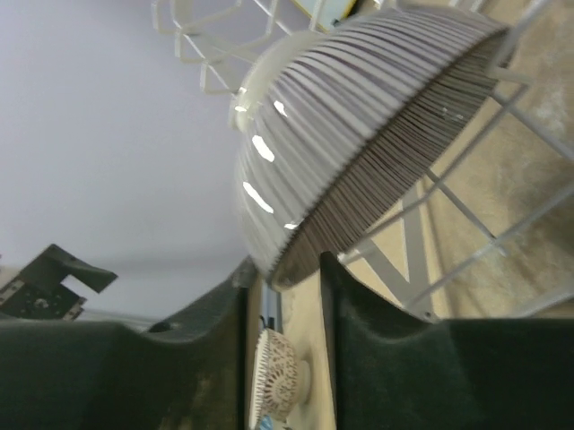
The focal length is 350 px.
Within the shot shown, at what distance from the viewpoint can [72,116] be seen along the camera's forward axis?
2.285 ft

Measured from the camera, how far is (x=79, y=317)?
1.806ft

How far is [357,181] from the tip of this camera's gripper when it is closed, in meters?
0.05

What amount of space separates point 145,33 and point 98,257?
52.8 cm

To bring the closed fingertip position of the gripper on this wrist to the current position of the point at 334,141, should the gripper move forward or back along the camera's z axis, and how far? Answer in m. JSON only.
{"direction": "back", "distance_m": 0.064}

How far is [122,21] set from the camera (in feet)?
2.04

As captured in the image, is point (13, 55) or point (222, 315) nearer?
point (222, 315)

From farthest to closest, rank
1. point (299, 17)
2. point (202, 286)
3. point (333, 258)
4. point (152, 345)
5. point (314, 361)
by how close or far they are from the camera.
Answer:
point (202, 286), point (299, 17), point (314, 361), point (333, 258), point (152, 345)

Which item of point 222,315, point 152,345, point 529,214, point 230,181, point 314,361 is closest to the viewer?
point 152,345

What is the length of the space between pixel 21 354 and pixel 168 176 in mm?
778

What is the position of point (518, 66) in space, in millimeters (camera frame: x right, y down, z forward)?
(120, -81, 185)

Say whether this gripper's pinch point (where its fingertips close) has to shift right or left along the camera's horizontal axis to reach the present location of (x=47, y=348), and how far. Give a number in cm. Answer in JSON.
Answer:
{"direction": "left", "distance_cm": 2.2}

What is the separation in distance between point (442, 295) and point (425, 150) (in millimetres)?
96

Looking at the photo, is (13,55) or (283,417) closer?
(283,417)

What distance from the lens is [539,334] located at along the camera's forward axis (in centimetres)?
3.4

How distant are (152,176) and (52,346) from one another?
78.9 centimetres

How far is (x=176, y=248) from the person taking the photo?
0.85m

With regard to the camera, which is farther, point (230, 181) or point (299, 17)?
point (230, 181)

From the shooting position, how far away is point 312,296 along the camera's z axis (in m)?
0.49

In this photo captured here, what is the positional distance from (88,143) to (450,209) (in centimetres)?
74.2

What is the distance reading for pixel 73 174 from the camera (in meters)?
0.75

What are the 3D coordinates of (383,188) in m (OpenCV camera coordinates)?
(0.043, -0.015, 0.166)

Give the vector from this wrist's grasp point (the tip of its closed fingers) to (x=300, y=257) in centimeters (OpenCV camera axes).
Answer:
(0.4, 0.1, 0.7)

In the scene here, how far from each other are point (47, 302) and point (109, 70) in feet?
1.42

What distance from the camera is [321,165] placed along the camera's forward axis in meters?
0.09

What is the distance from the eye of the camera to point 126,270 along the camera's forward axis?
875 mm

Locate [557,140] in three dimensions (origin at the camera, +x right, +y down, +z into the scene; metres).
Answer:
(0.116, -0.035, 0.153)
